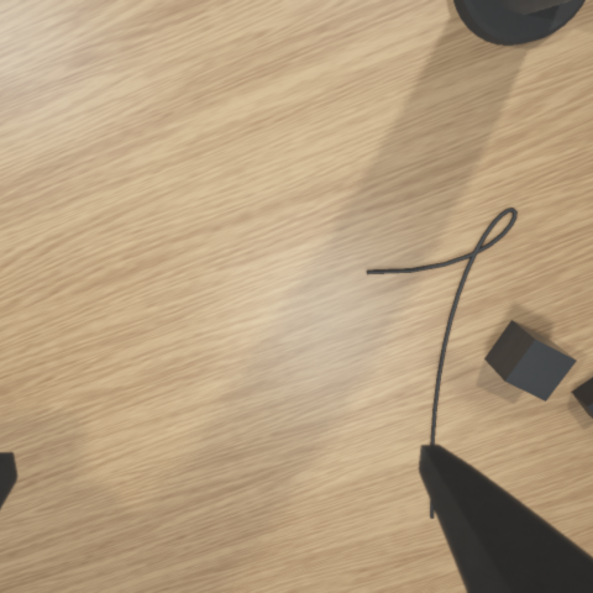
wrist cam: pixel (41, 515) above or below the jaws' center line, how far
A rough figure will do. 261 millimetres down
What is the distance between the camera and the cube at (529, 361)? A rough figure will do. 414 millimetres
How far left/right must the TCP travel to sit in line with the cube at (529, 361)? A rough figure will do. 219 millimetres right
How far is it, along the gripper's heading, from the fingertips to pixel (565, 251)? A rough figure will do. 285 millimetres
Looking down the gripper's axis, how far ahead of the tips is pixel (41, 515)? A rough figure will do. 285 millimetres
In the left-right direction, how far is pixel (41, 515) from the fingers? A rough figure will do. 188 millimetres left
Is pixel (565, 251) found on the right side of the jaws from the camera's view? Yes
